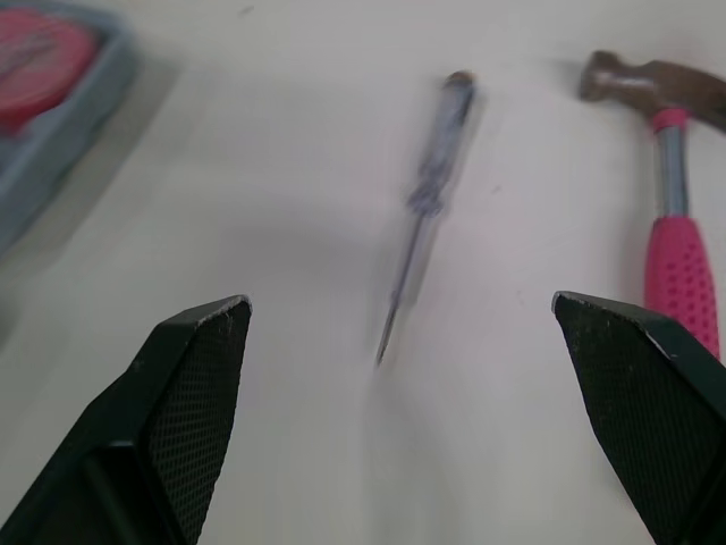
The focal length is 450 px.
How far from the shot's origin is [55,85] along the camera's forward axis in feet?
0.565

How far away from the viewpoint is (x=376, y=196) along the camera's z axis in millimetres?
175

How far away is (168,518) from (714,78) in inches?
9.57

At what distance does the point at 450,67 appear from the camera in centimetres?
20.4

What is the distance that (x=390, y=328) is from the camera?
0.154 metres

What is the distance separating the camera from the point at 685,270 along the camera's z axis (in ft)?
0.478

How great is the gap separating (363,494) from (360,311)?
2.29 inches

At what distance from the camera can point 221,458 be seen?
81 mm

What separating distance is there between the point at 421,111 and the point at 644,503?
6.50 inches

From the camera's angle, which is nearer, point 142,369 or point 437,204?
point 142,369

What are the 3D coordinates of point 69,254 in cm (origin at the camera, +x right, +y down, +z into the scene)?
(-10.8, -0.7, 16.3)

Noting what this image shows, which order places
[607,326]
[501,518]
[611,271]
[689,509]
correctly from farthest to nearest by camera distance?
[611,271] → [501,518] → [607,326] → [689,509]

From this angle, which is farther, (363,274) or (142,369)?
(363,274)

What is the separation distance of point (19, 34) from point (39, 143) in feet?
0.190

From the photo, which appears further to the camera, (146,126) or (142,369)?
(146,126)

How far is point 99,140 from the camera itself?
181 millimetres

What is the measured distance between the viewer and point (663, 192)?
0.563 feet

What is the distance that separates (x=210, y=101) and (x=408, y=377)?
14.3 cm

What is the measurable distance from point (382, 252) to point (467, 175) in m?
0.050

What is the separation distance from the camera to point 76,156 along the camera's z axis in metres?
0.176

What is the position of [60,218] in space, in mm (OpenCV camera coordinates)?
(-115, -21, 168)

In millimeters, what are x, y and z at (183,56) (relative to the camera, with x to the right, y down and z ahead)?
(-82, -100, 202)

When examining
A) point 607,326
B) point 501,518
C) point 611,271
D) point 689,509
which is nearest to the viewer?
point 689,509
